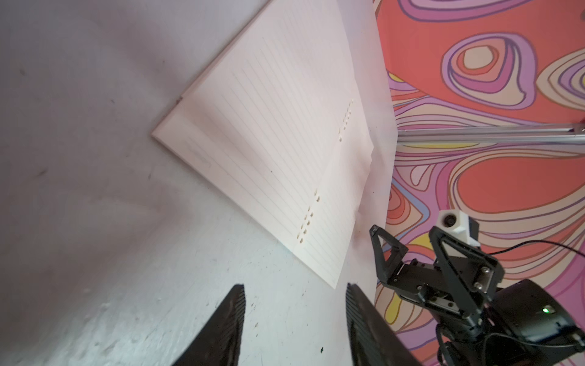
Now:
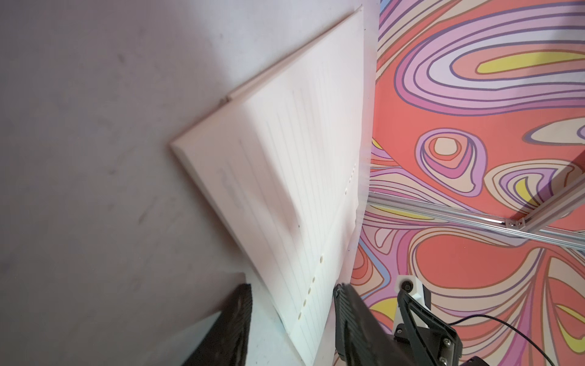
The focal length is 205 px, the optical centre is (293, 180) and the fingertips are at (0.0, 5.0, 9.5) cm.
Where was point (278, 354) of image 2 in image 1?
[291, 267]
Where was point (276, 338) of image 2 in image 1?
[283, 254]
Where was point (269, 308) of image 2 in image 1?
[266, 233]
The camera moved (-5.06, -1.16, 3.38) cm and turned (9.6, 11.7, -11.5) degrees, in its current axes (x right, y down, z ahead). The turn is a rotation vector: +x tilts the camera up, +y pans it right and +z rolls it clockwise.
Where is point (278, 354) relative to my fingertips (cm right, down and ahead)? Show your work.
Match in image 1: (291, 267)
Lens distortion: small
Without the rotation = (291, 267) rotated by (-9.6, -11.7, 11.5) degrees = (223, 308)
Parallax in x = 223 − 278 = -55 px
Pixels from centre = 223 − 293 = -70 px
Depth = (focal length × move right − pixels from centre × move ahead) / parallax = (205 × (-5.06) − (-70) × 3.38) / (-55) = (-1037.3 − (-236.6)) / (-55) = -800.7 / (-55) = 14.6 cm
Right of the camera ≈ -1.1 cm
Down from the camera ≈ 11.6 cm
From the fingertips = (right, down, depth) − fingertips = (-1.1, 11.6, 14.6) − (0.0, 5.0, 9.5) = (-1.1, 6.6, 5.1) cm
Is that point where the fingertips would close? no
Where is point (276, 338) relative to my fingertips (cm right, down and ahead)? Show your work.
Match in image 1: (283, 254)
Lens distortion: small
Without the rotation = (283, 254) rotated by (-9.6, -11.7, 11.5) degrees = (217, 291)
Parallax in x = 217 − 276 = -59 px
Pixels from centre = 217 − 293 = -76 px
Depth = (focal length × move right − pixels from centre × move ahead) / parallax = (205 × (-5.06) − (-76) × 3.38) / (-59) = (-1037.3 − (-256.88)) / (-59) = -780.42 / (-59) = 13.2 cm
Right of the camera ≈ -1.1 cm
Down from the camera ≈ 9.5 cm
From the fingertips = (right, down, depth) − fingertips = (-1.1, 9.5, 13.2) − (0.0, 5.0, 9.5) = (-1.1, 4.5, 3.7) cm
Is that point where the fingertips would close? no
